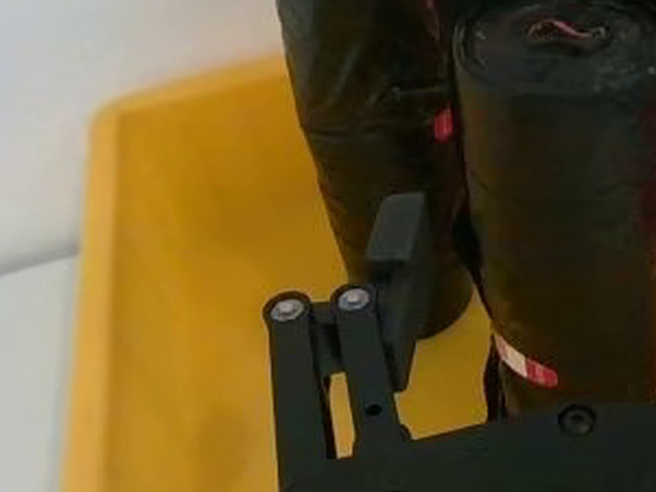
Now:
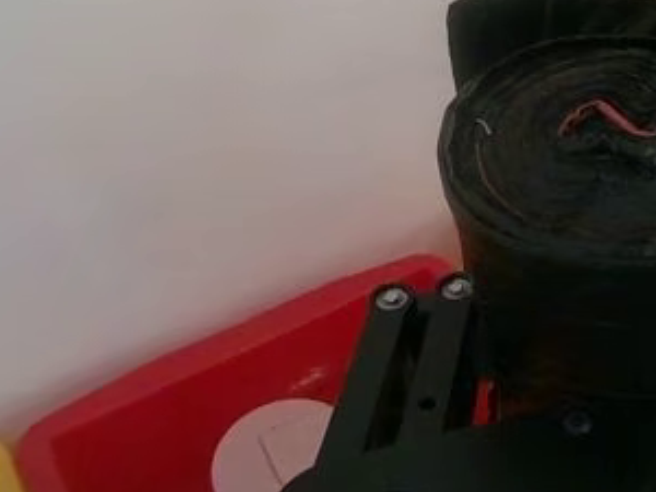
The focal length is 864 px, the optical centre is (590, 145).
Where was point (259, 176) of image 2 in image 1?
out of view
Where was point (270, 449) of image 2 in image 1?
out of view
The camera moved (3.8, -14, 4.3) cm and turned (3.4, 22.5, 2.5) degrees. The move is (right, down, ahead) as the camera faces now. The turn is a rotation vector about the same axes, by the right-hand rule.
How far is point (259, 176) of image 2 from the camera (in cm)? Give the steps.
Same point in image 1: out of view, so can't triangulate
Depth ≈ 33.7 cm
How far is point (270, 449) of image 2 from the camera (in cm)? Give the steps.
Same point in image 1: out of view, so can't triangulate
Depth ≈ 30.6 cm
